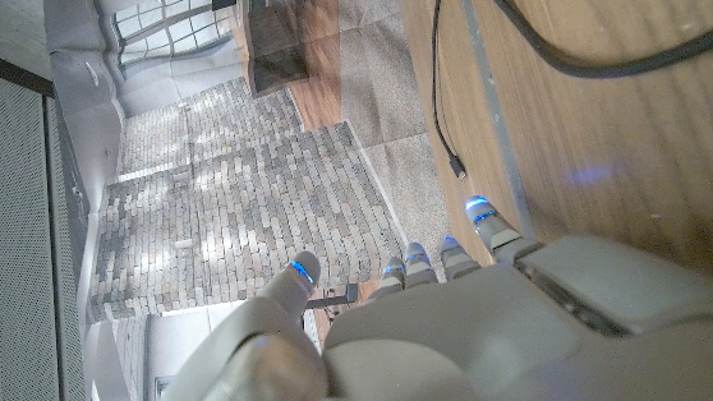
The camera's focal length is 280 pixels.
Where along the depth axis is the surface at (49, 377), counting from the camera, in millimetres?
It's roughly 1054mm from the lens.
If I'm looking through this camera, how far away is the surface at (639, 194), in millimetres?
I'd say 103mm.
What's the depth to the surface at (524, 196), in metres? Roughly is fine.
0.19m, roughly.
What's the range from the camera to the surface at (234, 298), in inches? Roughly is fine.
It's roughly 22in from the lens.
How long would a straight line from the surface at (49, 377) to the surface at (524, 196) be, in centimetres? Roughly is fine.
About 173cm, straight-line.
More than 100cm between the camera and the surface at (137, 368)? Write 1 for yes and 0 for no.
0
